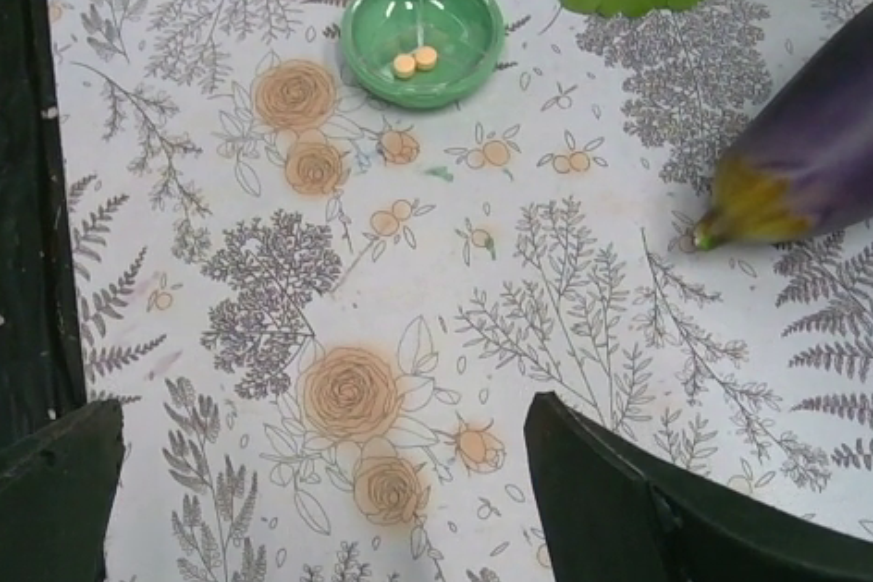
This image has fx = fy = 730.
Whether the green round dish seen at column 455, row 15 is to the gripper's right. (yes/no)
Yes
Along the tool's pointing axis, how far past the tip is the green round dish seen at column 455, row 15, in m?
The green round dish seen at column 455, row 15 is 0.252 m ahead.
